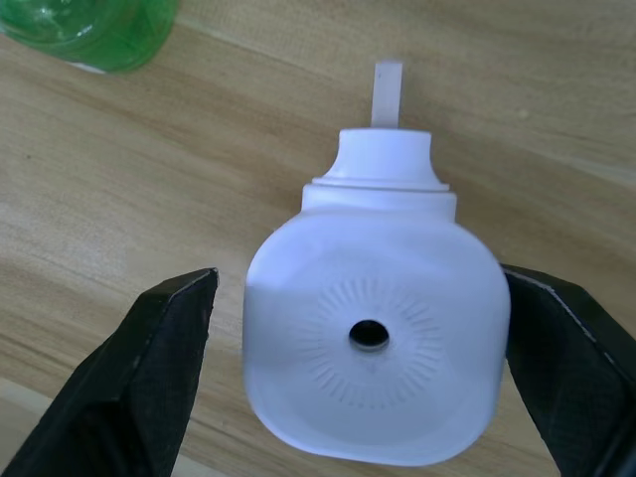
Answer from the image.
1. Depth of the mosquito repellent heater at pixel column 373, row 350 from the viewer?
0.083 m.
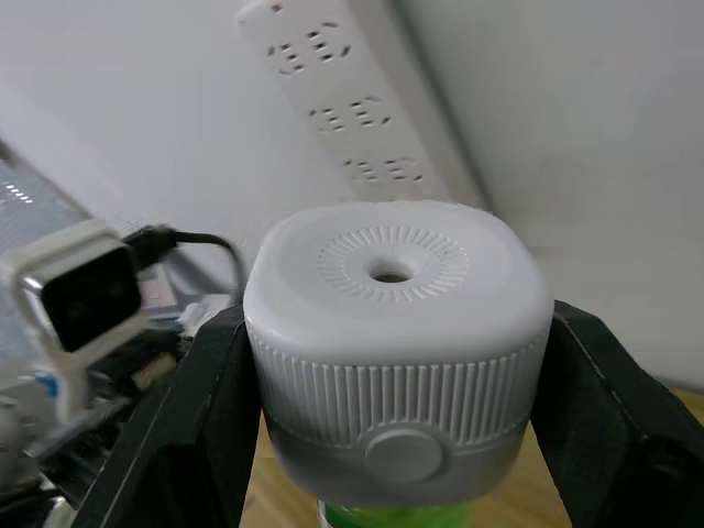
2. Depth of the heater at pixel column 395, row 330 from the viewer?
0.066 m.
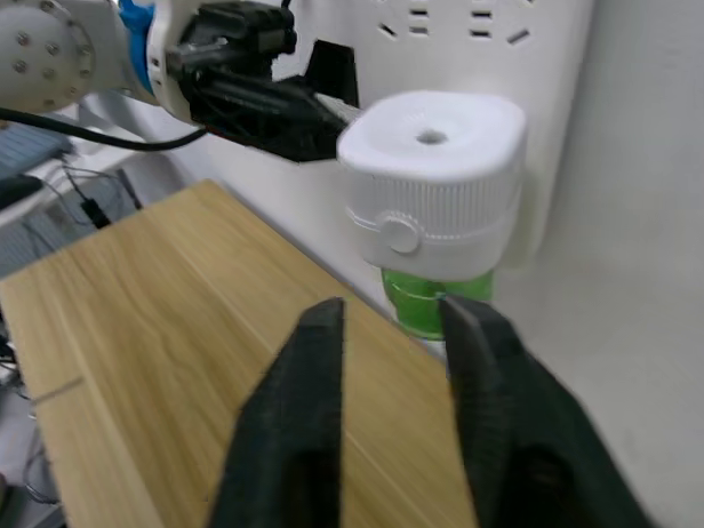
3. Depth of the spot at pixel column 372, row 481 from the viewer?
0.316 m.
